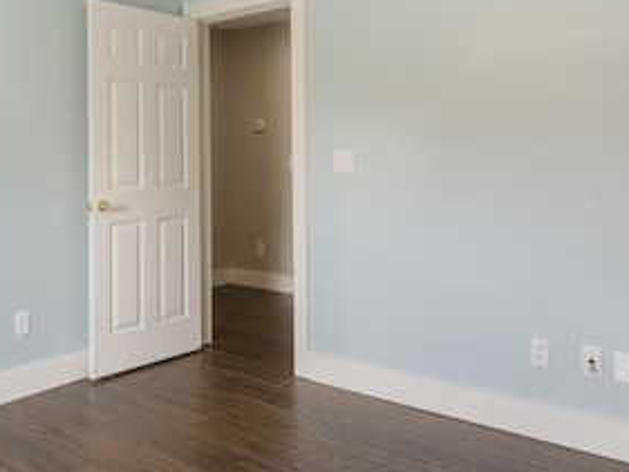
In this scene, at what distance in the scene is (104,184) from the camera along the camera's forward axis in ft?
10.7

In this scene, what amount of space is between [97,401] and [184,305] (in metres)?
0.88

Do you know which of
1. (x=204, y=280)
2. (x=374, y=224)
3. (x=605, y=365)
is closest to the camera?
(x=605, y=365)

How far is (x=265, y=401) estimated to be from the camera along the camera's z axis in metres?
3.10

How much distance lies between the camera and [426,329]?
9.98 feet

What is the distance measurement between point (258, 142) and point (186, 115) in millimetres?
2120

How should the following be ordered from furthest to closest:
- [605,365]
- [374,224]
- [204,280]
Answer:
[204,280] → [374,224] → [605,365]

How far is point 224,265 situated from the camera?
20.0 feet

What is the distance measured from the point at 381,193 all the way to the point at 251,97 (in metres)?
3.05

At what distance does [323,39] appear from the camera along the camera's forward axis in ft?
10.6

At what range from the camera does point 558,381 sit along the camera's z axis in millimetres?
2720

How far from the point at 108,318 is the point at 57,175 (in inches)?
33.2

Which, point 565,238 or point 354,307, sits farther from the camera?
point 354,307

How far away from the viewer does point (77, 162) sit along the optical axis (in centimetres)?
324

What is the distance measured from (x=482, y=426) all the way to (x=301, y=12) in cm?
229

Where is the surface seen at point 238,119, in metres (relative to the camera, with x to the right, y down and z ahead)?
(-0.77, -1.17, 5.91)

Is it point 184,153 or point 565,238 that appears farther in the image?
point 184,153

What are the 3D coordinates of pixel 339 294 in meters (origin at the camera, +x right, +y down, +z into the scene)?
(0.12, 0.30, 3.32)

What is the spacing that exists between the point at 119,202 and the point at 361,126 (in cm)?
142

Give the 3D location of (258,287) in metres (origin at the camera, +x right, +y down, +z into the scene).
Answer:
(-0.56, 0.48, 5.89)

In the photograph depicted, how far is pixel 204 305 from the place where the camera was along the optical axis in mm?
4036

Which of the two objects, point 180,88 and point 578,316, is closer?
point 578,316

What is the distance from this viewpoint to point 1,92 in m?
2.86
